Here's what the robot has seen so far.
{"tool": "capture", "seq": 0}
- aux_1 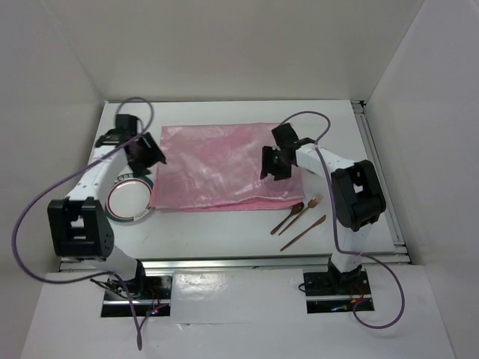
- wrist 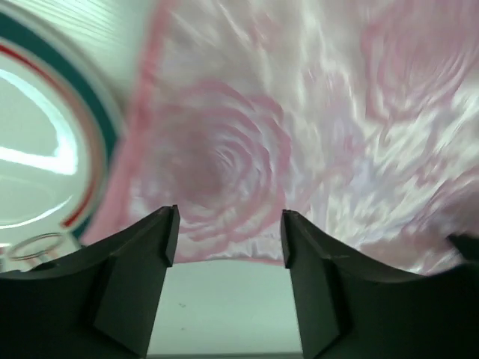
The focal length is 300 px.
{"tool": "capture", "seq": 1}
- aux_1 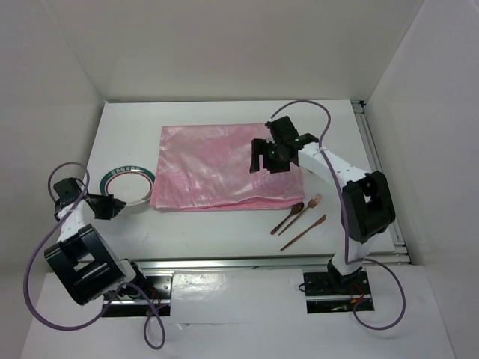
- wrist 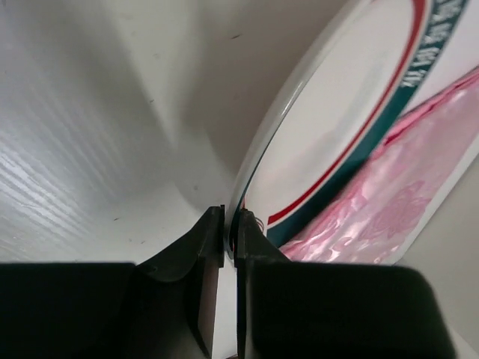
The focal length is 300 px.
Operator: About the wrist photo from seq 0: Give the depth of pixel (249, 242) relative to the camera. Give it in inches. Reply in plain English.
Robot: That's 11.9 in.
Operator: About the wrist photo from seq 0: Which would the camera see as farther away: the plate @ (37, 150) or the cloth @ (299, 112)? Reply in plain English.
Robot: The cloth lies farther out.
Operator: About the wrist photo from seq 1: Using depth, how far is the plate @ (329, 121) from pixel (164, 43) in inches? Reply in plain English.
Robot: Just about 5.2 in.
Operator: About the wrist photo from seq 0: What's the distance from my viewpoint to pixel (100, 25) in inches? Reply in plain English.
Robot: Its depth is about 7.4 in.
